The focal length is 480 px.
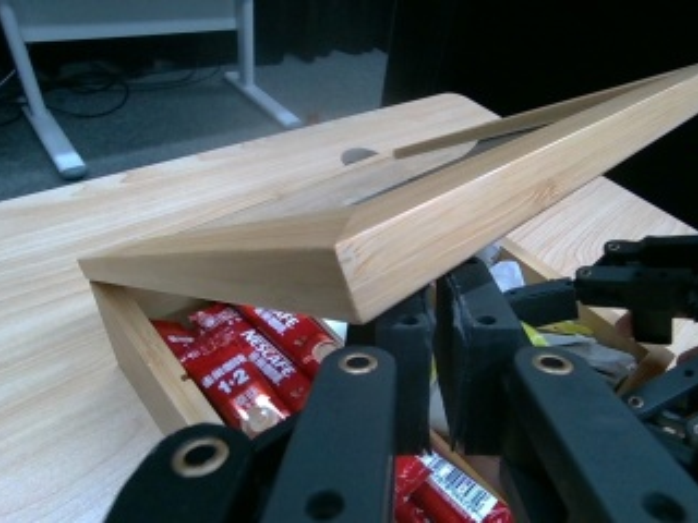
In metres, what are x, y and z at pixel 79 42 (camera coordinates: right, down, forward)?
(-1.080, -0.883, 1.967)

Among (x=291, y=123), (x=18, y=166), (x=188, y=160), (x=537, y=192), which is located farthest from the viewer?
(x=291, y=123)

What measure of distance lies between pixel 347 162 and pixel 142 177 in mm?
197

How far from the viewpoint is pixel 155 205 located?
0.41m

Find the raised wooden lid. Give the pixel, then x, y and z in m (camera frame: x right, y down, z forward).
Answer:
[376,232], at (0.004, -0.004, 0.072)

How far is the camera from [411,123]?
58.9cm

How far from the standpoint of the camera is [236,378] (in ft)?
0.70

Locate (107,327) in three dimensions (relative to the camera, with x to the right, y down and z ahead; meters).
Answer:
(-0.130, 0.036, 0.264)

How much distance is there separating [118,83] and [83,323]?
75.68 inches

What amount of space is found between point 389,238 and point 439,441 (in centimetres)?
16.2

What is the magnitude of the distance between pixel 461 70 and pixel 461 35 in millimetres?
80

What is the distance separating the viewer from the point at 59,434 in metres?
0.26

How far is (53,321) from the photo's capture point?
313 millimetres

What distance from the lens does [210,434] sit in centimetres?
6.0

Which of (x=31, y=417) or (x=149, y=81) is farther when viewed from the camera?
(x=149, y=81)

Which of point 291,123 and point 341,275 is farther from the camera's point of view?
point 291,123

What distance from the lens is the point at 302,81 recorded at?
2.22 m

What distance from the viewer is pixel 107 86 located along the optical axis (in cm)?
190.4
